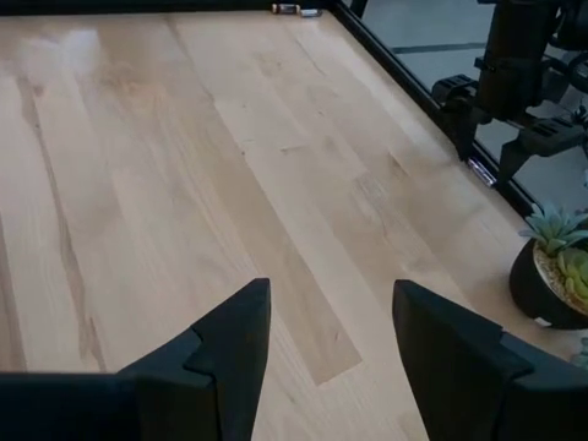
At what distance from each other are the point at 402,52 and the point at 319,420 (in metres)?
2.604

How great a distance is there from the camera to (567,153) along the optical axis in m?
2.255

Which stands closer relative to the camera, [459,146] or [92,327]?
[92,327]

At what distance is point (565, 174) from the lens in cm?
210.8

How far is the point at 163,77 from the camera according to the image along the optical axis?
49.9cm

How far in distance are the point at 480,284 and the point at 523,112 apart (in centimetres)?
20.1

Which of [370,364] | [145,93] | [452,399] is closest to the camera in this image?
[452,399]

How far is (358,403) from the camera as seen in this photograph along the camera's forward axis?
0.313 metres

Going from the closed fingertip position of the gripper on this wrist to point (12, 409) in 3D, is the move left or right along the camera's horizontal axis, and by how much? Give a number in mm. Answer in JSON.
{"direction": "left", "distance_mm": 36}

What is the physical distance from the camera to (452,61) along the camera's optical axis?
258.5 cm

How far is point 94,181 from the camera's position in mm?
382

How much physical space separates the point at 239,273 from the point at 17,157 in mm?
243

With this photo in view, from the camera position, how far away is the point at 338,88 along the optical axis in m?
0.574

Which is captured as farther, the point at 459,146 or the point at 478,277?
the point at 459,146

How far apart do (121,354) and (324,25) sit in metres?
0.611

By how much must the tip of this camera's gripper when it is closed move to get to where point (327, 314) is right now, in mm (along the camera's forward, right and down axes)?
(246, 19, 65)

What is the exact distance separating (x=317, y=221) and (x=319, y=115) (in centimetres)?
17.7

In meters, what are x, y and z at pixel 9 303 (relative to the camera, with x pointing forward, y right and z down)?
(0.298, -0.216, 0.063)

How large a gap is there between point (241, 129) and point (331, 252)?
0.624ft

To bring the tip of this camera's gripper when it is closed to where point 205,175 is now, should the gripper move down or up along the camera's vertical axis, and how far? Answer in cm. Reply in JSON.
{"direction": "up", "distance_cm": 6.6}

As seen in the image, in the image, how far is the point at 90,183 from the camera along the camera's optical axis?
0.380 meters

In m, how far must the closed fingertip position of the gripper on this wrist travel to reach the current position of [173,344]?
0.052

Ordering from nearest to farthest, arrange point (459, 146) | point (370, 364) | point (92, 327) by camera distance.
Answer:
point (92, 327) → point (370, 364) → point (459, 146)

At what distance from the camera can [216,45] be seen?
1.863 ft

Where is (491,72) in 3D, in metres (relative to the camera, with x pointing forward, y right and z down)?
(0.433, 0.218, -0.163)

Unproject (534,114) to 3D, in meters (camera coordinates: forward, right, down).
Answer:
(0.446, 0.274, -0.121)

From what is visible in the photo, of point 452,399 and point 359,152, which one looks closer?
point 452,399
